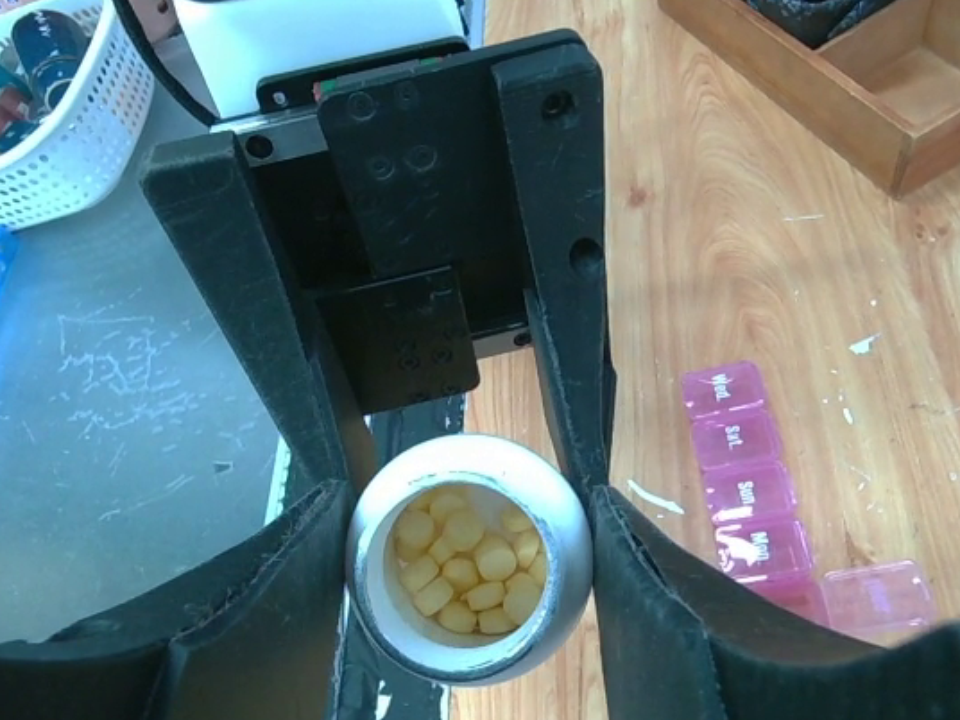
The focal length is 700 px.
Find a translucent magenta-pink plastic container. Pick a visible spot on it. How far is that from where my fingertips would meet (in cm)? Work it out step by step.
Where the fingertips would meet: pixel (471, 504), depth ≈ 14.9 cm
Translucent magenta-pink plastic container: pixel (744, 436), depth ≈ 34.4 cm
Forward = object depth - fingertip depth = 34.4 - 14.9 = 19.5 cm
Right of the fingertips ≈ 12.6 cm
Down from the fingertips ≈ -0.8 cm
Distance = √(forward² + right² + down²) = √(19.5² + 12.6² + (-0.8)²) = 23.2 cm
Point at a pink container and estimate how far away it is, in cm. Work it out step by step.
Position in the image: (724, 389)
Edge pixels: (683, 399), (761, 380)
Size in pixels = √((761 - 683)² + (399 - 380)²) = 80 px
Actual size ≈ 4.0 cm
Distance = focal length × actual size / size in pixels = 700 × 4.0 / 80 = 35.0 cm
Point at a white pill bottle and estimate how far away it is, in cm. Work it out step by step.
Position in the image: (497, 471)
Edge pixels: (469, 434), (469, 685)
Size in pixels = 685 - 434 = 251 px
Actual size ≈ 4.8 cm
Distance = focal length × actual size / size in pixels = 700 × 4.8 / 251 = 13.4 cm
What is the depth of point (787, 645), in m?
0.067
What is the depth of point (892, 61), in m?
0.431
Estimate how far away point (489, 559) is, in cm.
14.4
